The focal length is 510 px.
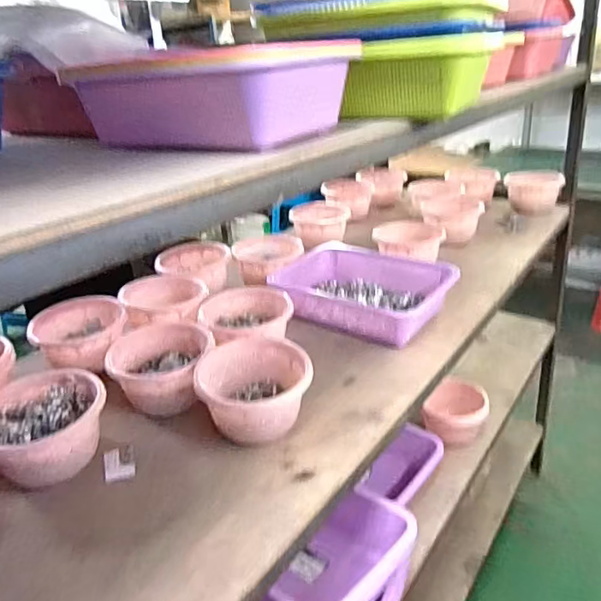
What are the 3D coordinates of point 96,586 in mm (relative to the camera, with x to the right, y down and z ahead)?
(-192, 266, 494)

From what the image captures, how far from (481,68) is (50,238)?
0.513 m

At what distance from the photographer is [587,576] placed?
4.461 feet

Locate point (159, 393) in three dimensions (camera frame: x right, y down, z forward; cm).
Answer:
(-18.5, 11.8, 67.0)

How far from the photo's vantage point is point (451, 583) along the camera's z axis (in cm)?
120.9

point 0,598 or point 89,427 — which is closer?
point 0,598

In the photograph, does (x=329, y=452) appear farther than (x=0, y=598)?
Yes

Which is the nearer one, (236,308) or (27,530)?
(27,530)

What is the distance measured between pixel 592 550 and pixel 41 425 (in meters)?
1.445

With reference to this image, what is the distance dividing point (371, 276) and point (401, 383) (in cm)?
28.9

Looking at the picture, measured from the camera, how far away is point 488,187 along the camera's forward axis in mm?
1323

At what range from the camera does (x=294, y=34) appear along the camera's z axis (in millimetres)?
549

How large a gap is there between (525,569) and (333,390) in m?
1.034

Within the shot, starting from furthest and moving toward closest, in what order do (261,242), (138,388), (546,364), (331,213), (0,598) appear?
1. (546,364)
2. (331,213)
3. (261,242)
4. (138,388)
5. (0,598)

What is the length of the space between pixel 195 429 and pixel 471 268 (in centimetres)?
62.9

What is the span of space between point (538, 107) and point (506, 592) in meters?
2.201

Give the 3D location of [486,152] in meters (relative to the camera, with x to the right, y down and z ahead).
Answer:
(0.981, -0.793, 2.660)

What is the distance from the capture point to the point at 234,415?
605mm

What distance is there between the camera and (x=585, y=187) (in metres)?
2.287

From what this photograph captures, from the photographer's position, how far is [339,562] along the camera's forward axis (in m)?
0.737

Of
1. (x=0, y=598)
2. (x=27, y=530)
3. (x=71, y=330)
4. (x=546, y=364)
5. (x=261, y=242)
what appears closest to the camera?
(x=0, y=598)

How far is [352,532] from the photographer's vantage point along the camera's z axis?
75.5cm

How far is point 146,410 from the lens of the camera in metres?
0.678
